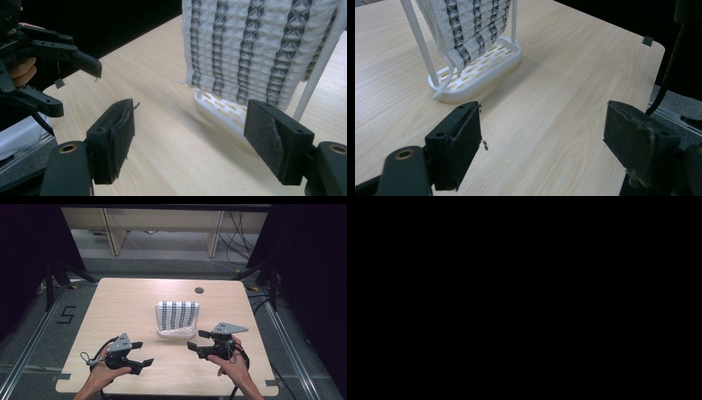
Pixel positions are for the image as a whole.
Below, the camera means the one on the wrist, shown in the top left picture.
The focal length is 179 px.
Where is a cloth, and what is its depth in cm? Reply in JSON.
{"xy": [253, 49], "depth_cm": 16.6}
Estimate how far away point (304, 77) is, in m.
0.16
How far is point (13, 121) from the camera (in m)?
1.21
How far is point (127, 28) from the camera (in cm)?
121.0
